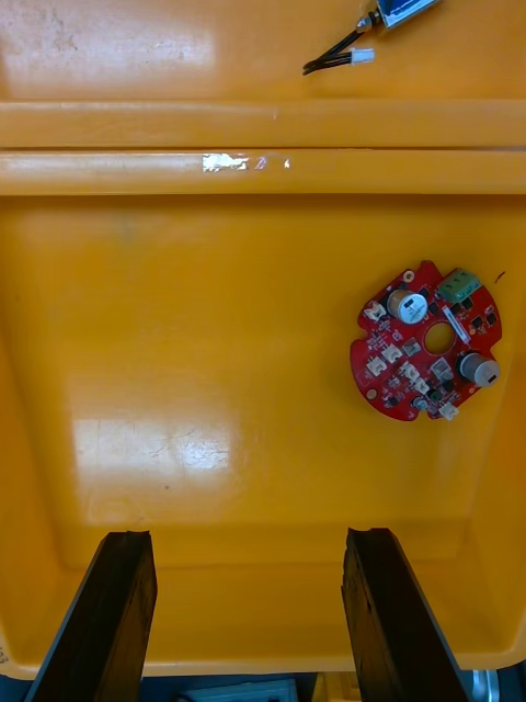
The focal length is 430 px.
Input: nearer the camera? the spot at column 407, row 510 or the spot at column 163, row 37
Output: The spot at column 163, row 37, by the look of it.
Input: How far is the circuit board near column 427, row 340 from where the picture was taken, in millimeters?
Output: Approximately 247 millimetres.
Input: Estimate the camera's range to the spot at column 109, row 482. Answer in millimeters.
Output: It's roughly 289 millimetres from the lens.
